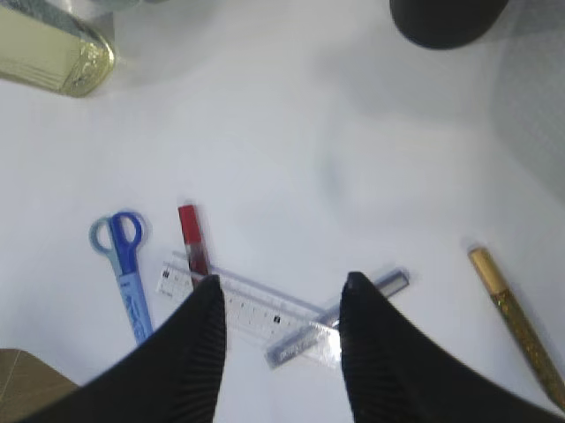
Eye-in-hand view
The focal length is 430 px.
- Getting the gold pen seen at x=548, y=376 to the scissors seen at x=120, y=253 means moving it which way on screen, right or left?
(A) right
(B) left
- (B) left
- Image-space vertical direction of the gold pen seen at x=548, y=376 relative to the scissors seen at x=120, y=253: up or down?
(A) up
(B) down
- (B) down
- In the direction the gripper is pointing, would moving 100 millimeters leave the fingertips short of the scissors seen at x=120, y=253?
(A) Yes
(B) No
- (A) Yes
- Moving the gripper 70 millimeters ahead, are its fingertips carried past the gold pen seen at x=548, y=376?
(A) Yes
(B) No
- (B) No
